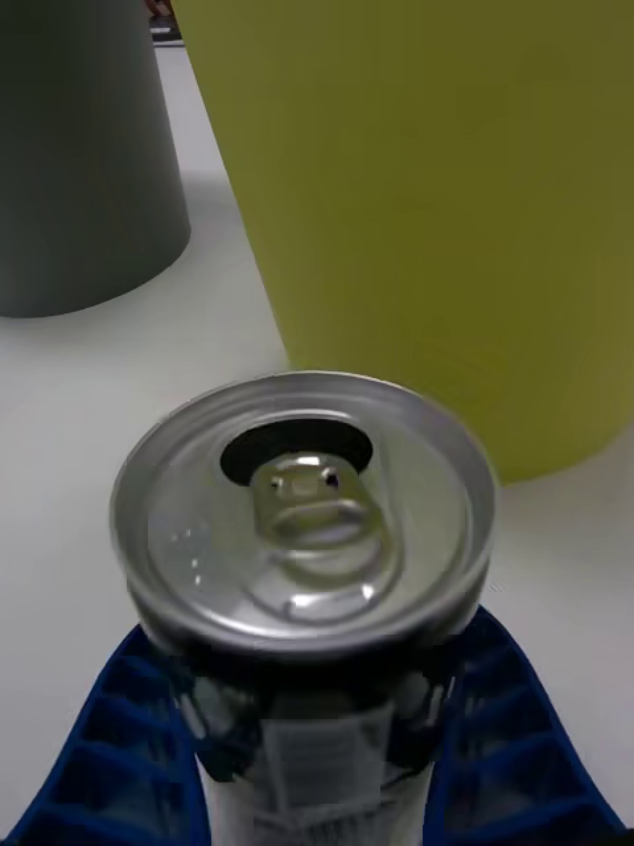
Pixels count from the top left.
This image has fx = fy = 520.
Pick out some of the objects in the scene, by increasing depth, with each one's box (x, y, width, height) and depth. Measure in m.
yellow bucket: [177, 0, 457, 480]; 0.116 m
dark gray bucket: [0, 0, 190, 317]; 0.280 m

